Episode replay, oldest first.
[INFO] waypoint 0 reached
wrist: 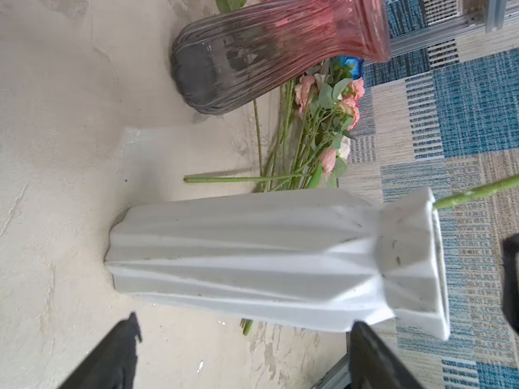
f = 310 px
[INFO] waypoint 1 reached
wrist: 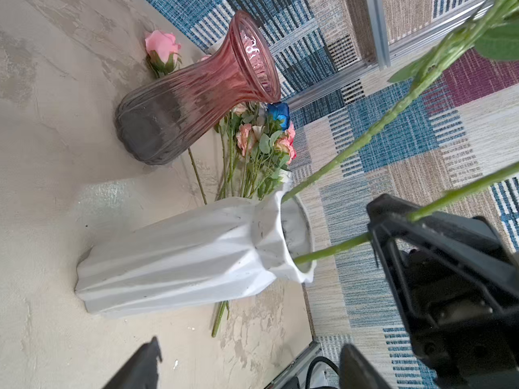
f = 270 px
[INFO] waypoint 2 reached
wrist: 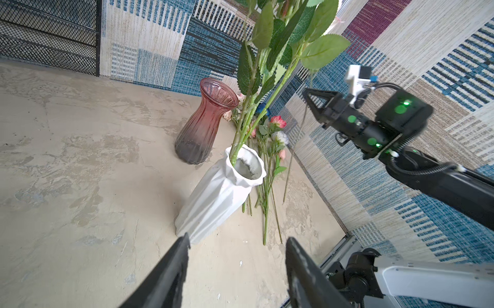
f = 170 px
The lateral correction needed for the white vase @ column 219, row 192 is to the left.
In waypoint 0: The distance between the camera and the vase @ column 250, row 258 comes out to 18 centimeters.
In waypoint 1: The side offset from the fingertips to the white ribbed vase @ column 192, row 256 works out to 4 centimeters to the left.
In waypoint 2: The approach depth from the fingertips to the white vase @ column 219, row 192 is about 14 centimeters.
